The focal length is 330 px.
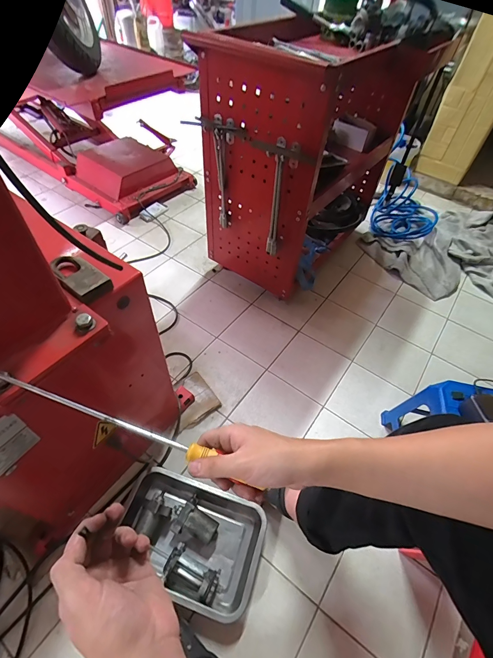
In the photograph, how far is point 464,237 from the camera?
5.193ft

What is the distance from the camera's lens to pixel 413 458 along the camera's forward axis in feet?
1.018

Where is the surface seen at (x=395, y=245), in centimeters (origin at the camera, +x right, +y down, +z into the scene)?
(67.6, -37.8, 148.4)

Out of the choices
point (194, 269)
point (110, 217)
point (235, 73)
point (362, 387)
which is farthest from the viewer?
point (110, 217)

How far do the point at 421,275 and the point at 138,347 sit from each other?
1.182 metres

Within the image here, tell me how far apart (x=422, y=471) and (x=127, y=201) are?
1.549m

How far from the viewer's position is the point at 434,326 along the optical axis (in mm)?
1220

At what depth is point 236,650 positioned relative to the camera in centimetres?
62.5

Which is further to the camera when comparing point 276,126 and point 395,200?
point 395,200

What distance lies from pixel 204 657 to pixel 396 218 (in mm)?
1740

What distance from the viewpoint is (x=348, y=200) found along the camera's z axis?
1462 millimetres

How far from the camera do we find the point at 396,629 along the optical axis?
670mm

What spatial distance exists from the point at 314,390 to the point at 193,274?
660 millimetres

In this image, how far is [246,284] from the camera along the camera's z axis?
1.263 meters

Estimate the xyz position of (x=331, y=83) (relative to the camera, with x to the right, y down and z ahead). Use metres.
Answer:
(0.166, -0.476, 0.635)

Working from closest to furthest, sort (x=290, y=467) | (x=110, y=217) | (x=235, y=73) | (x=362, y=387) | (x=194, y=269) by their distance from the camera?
(x=290, y=467)
(x=235, y=73)
(x=362, y=387)
(x=194, y=269)
(x=110, y=217)

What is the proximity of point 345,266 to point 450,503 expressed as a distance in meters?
1.167

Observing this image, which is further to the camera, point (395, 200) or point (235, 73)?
point (395, 200)

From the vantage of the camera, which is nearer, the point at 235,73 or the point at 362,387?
the point at 235,73

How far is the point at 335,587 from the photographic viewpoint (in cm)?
69.8

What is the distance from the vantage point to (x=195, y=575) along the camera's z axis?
671 mm

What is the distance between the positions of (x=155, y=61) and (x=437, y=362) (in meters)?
1.642

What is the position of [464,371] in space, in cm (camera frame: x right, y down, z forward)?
(73.4, 14.3, 110.3)
